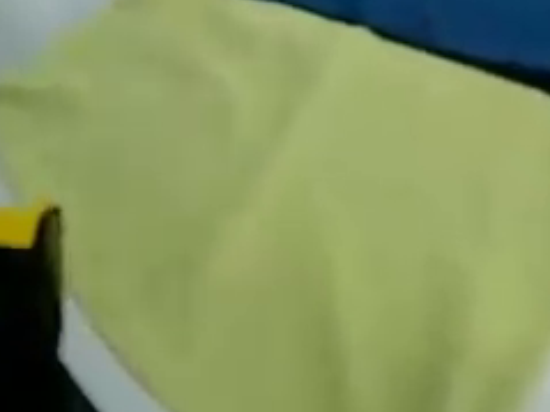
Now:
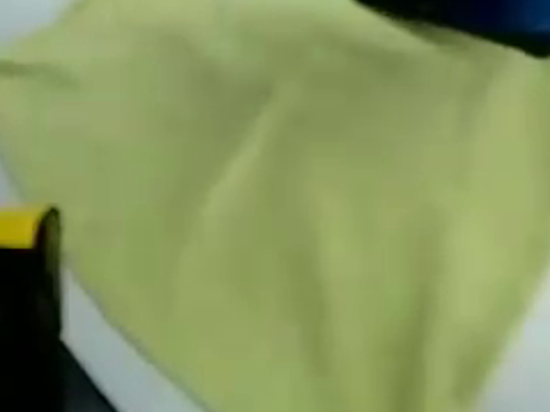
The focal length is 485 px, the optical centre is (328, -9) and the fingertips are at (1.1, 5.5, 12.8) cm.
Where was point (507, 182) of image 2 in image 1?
[528, 228]
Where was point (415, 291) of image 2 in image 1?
[435, 336]
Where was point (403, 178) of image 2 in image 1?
[422, 216]
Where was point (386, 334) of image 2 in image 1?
[405, 372]
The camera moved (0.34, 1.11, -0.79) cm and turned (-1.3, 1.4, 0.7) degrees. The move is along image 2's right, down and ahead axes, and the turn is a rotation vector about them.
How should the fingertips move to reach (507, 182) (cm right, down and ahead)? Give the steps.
In image 1: (528, 228)
Lens distortion: too large to triangulate
Estimated depth: about 18.8 cm
Right of the camera: about 7.7 cm
Down from the camera: about 8.3 cm
From the fingertips = (right, down, depth) - fingertips = (7.7, 8.3, 18.8) - (1.1, 5.5, 12.8) = (6.6, 2.8, 6.0) cm
Between the fingers? no
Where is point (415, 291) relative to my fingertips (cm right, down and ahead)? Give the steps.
In image 1: (435, 336)
Lens distortion: too large to triangulate
Estimated depth: about 15.7 cm
Right of the camera: about 3.3 cm
Down from the camera: about 11.4 cm
From the fingertips = (right, down, depth) - fingertips = (3.3, 11.4, 15.7) - (1.1, 5.5, 12.8) = (2.2, 5.9, 2.9) cm
Between the fingers? no
